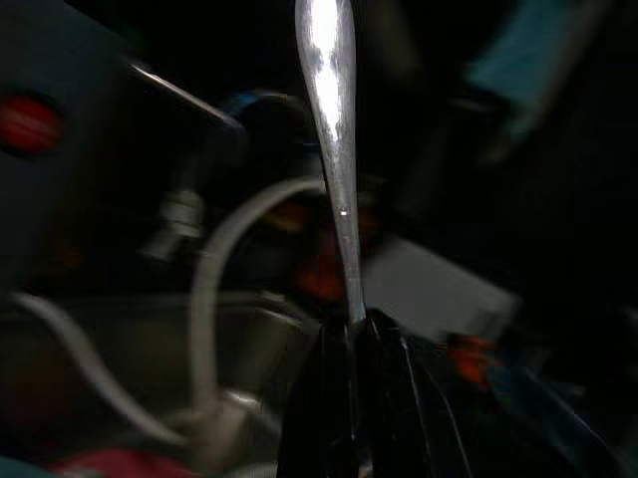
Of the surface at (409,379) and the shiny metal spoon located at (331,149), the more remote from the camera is the shiny metal spoon located at (331,149).
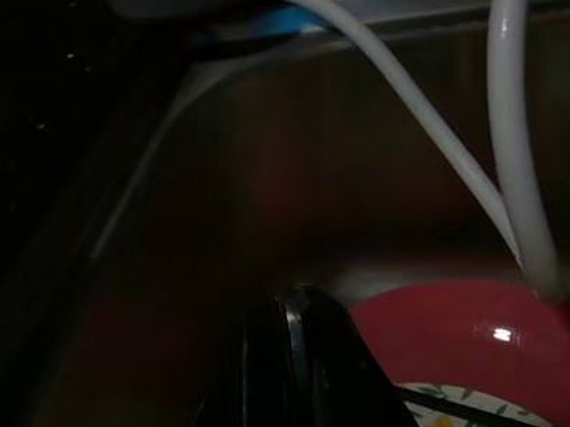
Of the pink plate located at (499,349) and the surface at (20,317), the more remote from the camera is the pink plate located at (499,349).
